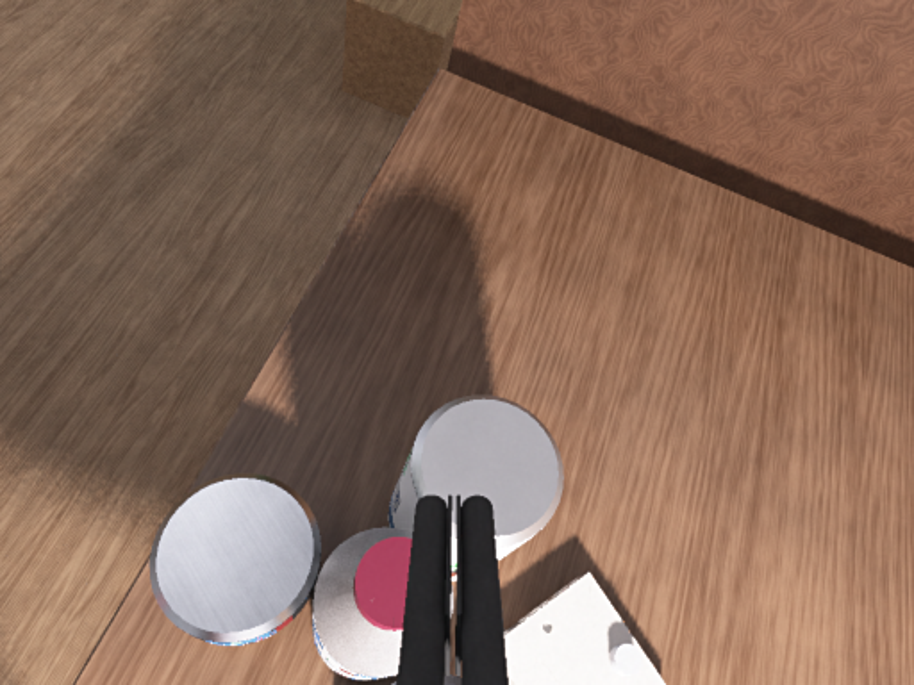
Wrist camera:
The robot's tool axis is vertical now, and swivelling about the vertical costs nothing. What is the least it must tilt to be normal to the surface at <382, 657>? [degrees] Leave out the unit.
64
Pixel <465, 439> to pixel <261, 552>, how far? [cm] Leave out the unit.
13
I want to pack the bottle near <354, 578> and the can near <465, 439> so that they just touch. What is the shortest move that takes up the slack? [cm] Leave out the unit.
1
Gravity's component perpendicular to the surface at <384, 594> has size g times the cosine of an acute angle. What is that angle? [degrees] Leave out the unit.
0
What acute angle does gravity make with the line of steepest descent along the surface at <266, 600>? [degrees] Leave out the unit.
90
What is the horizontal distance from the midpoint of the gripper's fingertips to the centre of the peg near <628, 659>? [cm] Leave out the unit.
14
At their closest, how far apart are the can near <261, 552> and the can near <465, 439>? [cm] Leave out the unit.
4
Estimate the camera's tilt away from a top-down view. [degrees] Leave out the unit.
30
